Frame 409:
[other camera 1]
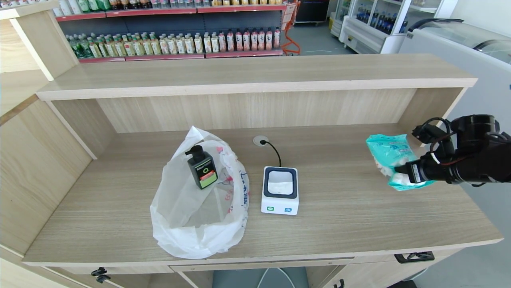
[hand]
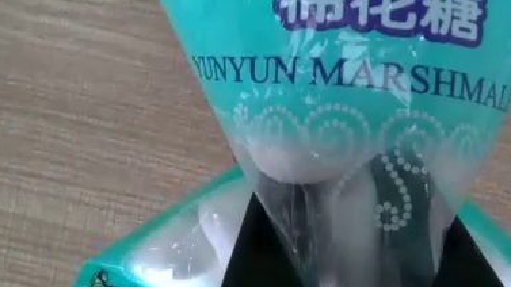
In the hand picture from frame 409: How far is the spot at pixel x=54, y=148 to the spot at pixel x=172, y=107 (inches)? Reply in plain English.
The distance of the spot at pixel x=54, y=148 from the spot at pixel x=172, y=107 is about 2.1 inches.

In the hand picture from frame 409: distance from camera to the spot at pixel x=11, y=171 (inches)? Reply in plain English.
The distance between the camera and the spot at pixel x=11, y=171 comes out to 7.9 inches.

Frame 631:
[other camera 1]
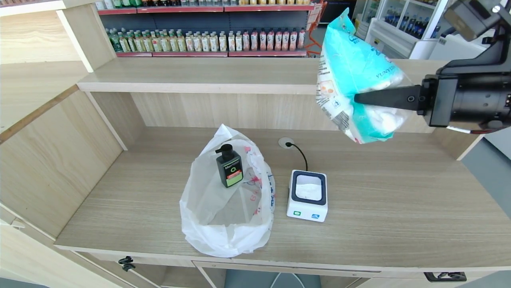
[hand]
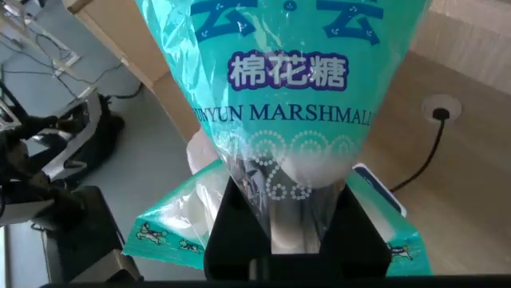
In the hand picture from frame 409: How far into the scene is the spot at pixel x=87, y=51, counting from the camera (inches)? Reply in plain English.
The distance from the camera to the spot at pixel x=87, y=51 is 7.8 inches.

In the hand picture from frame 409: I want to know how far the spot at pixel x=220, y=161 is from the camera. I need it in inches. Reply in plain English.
The distance from the camera to the spot at pixel x=220, y=161 is 7.6 inches.

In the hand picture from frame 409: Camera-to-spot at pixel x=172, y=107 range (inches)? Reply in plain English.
The distance between the lens and the spot at pixel x=172, y=107 is 7.7 inches.

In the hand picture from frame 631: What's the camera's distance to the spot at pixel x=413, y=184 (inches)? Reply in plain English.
The spot at pixel x=413, y=184 has a depth from the camera of 16.1 inches.

